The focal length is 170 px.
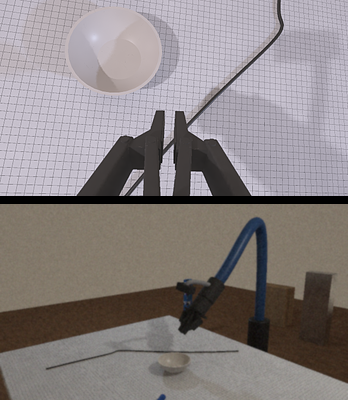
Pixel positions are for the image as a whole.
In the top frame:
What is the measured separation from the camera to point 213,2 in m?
0.24

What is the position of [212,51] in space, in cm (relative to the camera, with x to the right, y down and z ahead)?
(5.1, -6.1, 23.1)

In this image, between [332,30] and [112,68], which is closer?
[112,68]

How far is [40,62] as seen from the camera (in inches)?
7.80

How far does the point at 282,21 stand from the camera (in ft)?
0.81

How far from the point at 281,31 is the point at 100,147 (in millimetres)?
282

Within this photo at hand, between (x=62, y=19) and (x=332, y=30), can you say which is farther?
(x=332, y=30)

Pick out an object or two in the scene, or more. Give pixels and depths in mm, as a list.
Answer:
- bowl (113, 50): 208 mm

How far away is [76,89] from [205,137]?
0.16 meters

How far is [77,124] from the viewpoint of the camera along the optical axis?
195 millimetres

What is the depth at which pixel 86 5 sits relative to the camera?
0.21 meters

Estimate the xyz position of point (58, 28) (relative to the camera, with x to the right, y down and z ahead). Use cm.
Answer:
(-13.8, -8.3, 20.6)

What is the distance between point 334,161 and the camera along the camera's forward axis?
9.21 inches

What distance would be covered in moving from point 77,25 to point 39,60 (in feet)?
0.22

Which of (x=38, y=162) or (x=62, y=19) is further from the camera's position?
(x=62, y=19)

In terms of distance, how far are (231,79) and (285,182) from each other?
147 mm

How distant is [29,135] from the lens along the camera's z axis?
186mm

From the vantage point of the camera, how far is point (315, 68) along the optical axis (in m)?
0.25
